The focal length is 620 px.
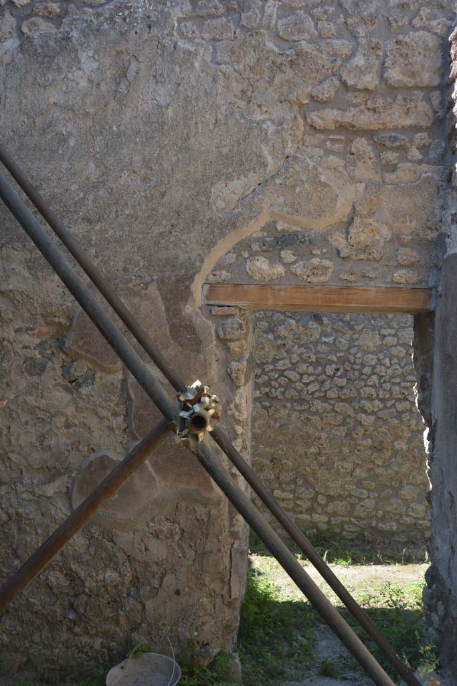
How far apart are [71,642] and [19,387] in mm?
1313

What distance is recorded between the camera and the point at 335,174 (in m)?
3.12

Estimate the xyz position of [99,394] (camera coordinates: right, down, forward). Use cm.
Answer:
(-66, 26, 318)

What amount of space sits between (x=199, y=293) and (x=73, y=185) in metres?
0.85

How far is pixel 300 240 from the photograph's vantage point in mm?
3131

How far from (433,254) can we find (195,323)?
1.24 m

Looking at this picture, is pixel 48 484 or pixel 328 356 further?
pixel 328 356

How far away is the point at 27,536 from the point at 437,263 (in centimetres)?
249

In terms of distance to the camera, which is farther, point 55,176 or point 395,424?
point 395,424

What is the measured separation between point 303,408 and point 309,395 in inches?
5.4

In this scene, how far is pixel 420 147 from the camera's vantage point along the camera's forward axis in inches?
123

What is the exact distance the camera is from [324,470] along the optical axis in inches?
239

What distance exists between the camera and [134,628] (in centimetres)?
313

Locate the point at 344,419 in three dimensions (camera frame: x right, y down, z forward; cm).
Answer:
(113, 74, 604)

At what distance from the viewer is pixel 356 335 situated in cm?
609

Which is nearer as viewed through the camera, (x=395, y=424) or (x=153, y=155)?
(x=153, y=155)

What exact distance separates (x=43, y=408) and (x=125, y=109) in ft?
5.21

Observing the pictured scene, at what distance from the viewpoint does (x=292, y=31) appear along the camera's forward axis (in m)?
3.13

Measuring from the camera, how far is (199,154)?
3154 millimetres

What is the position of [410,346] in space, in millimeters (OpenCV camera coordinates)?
(1767, 36, 6047)

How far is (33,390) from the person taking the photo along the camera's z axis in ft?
10.5
